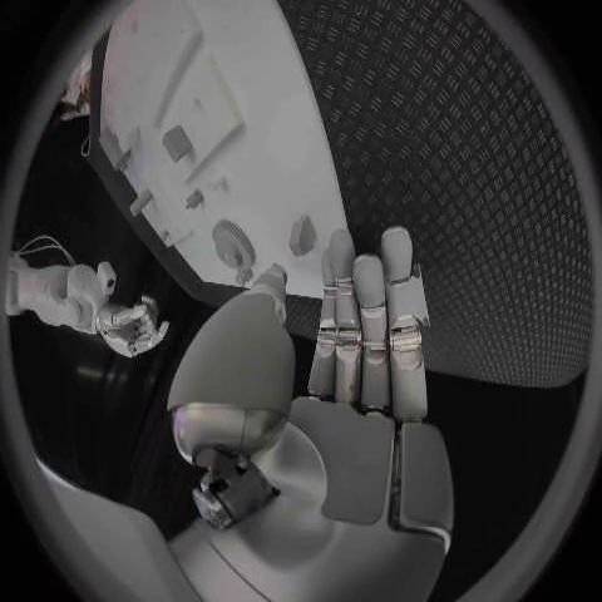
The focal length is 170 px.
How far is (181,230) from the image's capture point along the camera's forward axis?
22.0cm

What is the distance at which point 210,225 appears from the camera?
192 mm

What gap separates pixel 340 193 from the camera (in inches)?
4.23

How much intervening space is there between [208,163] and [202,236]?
121 millimetres

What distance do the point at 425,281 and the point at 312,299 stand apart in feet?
0.430

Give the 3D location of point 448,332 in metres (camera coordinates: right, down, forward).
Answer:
(0.159, 0.029, 0.144)

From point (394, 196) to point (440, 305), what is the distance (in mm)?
99

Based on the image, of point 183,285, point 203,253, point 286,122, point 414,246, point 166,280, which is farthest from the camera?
point 166,280

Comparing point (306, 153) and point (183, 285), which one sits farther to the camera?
point (183, 285)

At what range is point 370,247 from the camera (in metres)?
0.129

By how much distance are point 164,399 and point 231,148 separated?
121.1 cm

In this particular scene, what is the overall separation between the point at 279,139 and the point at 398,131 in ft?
0.244

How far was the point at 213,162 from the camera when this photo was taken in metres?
0.121

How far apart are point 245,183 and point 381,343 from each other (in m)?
0.143

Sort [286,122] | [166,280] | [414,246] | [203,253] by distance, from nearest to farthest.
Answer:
[286,122]
[414,246]
[203,253]
[166,280]

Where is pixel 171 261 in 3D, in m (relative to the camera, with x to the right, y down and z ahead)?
(-0.404, -0.095, 0.417)

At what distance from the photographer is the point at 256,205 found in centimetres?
14.1

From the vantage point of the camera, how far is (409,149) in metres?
0.069

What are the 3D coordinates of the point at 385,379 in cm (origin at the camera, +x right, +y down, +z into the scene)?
(4.3, 3.4, 7.9)

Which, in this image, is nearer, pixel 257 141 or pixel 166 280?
pixel 257 141

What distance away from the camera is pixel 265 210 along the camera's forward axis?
142mm

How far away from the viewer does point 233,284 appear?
11.82 inches

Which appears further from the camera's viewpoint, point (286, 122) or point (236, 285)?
point (236, 285)
